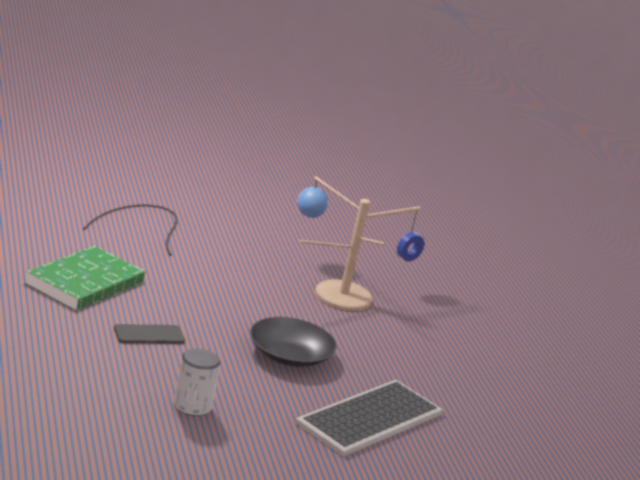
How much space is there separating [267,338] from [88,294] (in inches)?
15.23

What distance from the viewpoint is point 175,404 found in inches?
109.12

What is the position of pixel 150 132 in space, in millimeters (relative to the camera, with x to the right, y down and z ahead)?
(-470, -298, 4035)

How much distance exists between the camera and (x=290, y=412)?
2.845m

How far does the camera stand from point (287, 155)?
13.399ft

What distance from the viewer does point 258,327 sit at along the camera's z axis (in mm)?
3071

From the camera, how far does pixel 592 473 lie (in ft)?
9.393

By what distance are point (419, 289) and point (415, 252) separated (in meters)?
0.114

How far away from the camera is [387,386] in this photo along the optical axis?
2.979 m

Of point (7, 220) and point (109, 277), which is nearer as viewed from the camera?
point (109, 277)

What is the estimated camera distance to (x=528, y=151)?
4.521 meters

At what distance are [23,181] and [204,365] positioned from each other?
1.063 meters

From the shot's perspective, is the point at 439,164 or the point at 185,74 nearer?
the point at 439,164

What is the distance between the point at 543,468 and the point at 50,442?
3.128 ft

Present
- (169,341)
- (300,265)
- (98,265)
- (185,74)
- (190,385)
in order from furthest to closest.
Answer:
(185,74) → (300,265) → (98,265) → (169,341) → (190,385)

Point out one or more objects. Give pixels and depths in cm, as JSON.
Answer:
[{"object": "phone", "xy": [149, 334], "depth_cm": 299.6}, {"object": "ball", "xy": [312, 202], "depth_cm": 336.3}]

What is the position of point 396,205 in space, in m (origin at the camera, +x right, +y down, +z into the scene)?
(0.205, -0.093, 3.911)

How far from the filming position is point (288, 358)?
3.029 m
